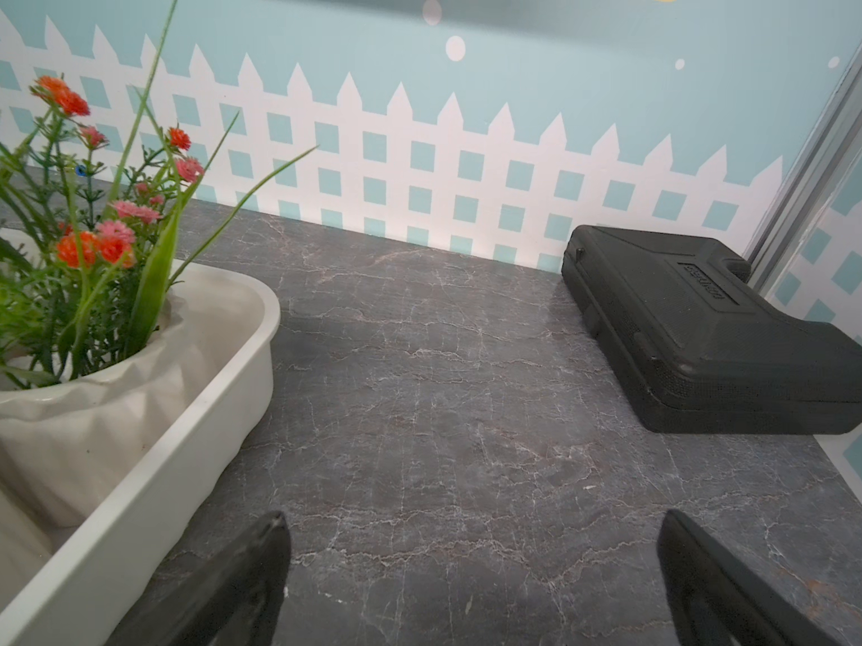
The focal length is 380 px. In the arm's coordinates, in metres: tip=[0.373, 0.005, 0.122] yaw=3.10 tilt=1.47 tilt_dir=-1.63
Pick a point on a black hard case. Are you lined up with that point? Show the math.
Black hard case: at (714, 327)
Going straight down, the gripper lands: below the picture
Gap right in the picture ≈ 0.186 m
Gap up in the picture ≈ 0.191 m
Picture right, in the arm's axes = (cos(yaw), sin(yaw)) = (cos(3.10), sin(3.10)) = (-0.999, 0.042)
Picture up, in the arm's axes = (-sin(yaw), cos(yaw)) = (-0.042, -0.999)
Move = gap right * picture right + gap up * picture up = 0.186 * (-0.999, 0.042) + 0.191 * (-0.042, -0.999) = (-0.194, -0.183) m
Goal = tip + move = (0.373, 0.005) + (-0.194, -0.183) = (0.179, -0.178) m
Distance to move = sqrt((-0.194)^2 + (-0.183)^2) = 0.267 m
Lined up (within 0.02 m)? 0.267 >= 0.02, so no
